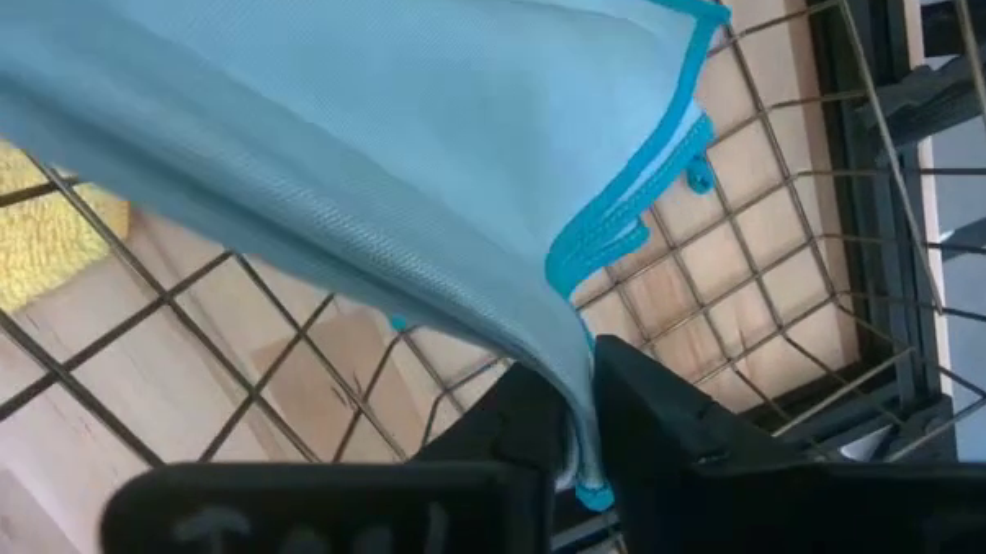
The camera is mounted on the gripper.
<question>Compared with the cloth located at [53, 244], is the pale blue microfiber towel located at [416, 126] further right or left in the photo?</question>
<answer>right</answer>
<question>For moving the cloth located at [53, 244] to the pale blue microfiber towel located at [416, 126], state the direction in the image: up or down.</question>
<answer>up</answer>
